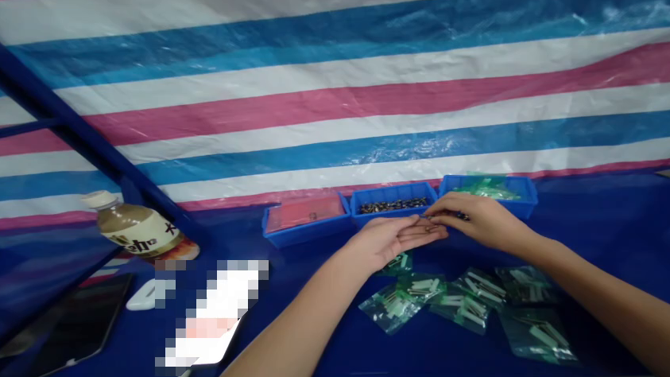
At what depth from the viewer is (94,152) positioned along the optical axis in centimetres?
53.6

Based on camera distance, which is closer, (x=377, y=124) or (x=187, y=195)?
(x=377, y=124)

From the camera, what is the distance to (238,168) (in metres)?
0.591

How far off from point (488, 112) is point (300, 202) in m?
0.423

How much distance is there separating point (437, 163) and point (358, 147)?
0.177 m

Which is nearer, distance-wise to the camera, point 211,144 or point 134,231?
point 134,231

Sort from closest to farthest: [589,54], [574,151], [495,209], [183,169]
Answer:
[495,209] → [589,54] → [574,151] → [183,169]

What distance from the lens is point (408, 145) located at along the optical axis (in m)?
0.526

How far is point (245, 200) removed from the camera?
610mm

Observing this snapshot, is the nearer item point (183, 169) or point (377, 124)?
point (377, 124)

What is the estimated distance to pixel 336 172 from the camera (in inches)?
22.88

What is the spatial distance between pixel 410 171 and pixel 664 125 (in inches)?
18.03

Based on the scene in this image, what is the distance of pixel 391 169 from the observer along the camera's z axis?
1.778ft

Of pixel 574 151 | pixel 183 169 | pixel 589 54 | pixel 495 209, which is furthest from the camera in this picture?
pixel 183 169

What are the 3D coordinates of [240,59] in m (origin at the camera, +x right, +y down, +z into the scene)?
(-0.148, -0.277, 0.448)

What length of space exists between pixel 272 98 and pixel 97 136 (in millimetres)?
326

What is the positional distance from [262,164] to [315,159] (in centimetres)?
11.6

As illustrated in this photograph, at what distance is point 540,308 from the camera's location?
0.785ft

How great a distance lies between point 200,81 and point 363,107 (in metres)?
0.280

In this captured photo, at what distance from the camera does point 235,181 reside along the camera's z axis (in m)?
0.609

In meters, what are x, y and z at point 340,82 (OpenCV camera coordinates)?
(0.014, -0.244, 0.450)

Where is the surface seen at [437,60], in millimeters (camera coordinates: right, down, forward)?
(161, -262, 379)

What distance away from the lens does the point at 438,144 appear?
509mm
